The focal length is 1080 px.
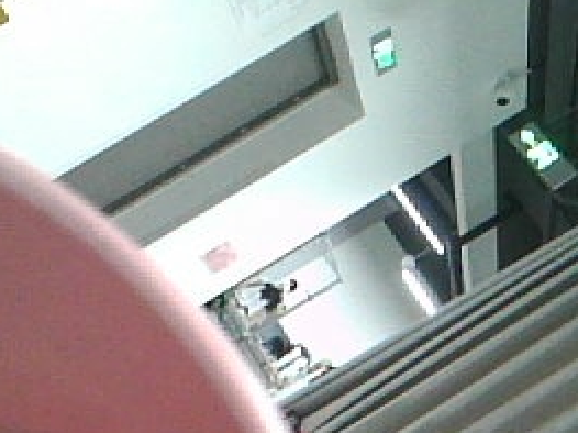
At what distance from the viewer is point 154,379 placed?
13.5 cm

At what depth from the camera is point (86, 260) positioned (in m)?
0.123

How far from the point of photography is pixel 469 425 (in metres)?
3.562

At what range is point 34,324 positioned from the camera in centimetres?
14.0

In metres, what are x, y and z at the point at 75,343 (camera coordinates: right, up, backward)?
(-0.027, -0.016, -0.140)

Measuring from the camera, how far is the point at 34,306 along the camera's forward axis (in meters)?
0.137

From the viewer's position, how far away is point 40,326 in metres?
0.140

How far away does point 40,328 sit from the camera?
140 mm

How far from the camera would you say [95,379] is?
0.143 metres

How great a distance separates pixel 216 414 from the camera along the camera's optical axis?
0.420ft
